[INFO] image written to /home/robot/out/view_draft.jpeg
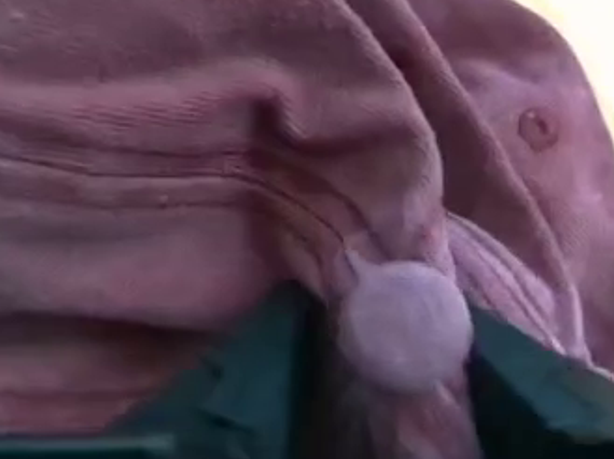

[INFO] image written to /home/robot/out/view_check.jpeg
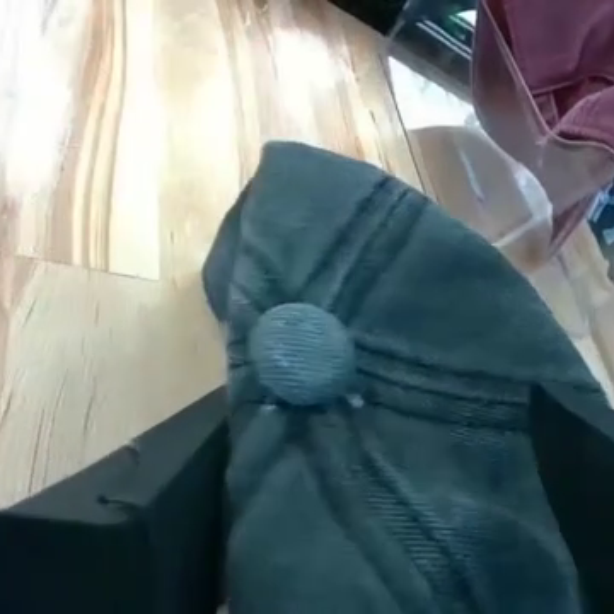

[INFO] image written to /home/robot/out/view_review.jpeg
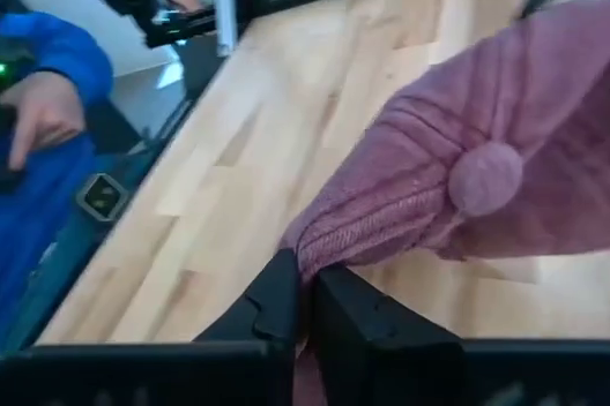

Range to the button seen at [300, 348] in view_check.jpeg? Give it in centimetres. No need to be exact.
9 centimetres

